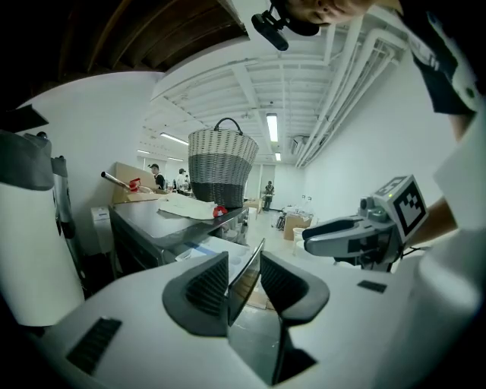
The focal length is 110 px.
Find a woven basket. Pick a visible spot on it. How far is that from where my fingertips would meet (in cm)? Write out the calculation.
Where the fingertips would meet: at (250, 247), depth ~ 11.0 cm
Woven basket: at (222, 156), depth ~ 55.0 cm
Forward = object depth - fingertip depth = 55.0 - 11.0 = 44.0 cm
Right of the fingertips ~ -11.1 cm
Down from the fingertips ~ -25.0 cm
Straight-line distance = sqrt(forward**2 + right**2 + down**2) = sqrt(44.0**2 + (-11.1)**2 + (-25.0)**2) = 51.8 cm
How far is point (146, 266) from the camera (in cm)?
21.2
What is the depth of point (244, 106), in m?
2.044
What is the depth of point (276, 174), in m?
4.455
